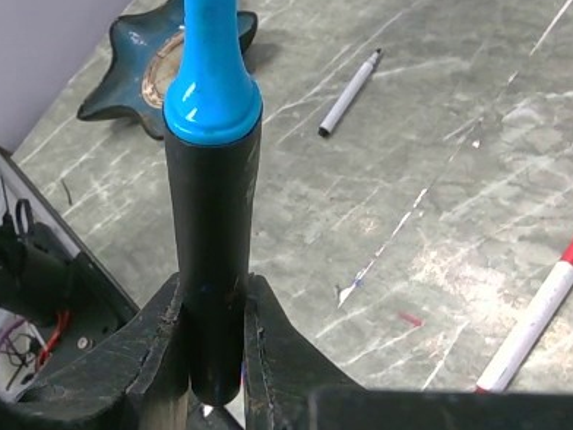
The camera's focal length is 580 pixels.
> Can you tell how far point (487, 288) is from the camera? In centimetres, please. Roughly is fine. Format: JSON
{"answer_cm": 36}
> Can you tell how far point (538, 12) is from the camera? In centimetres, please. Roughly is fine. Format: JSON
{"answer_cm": 43}
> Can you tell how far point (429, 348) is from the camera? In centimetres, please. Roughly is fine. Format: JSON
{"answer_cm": 36}
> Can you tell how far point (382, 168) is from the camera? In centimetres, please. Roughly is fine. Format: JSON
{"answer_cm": 44}
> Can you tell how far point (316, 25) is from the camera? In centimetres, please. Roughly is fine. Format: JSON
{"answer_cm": 54}
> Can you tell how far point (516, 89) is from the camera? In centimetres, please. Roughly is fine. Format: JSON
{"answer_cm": 41}
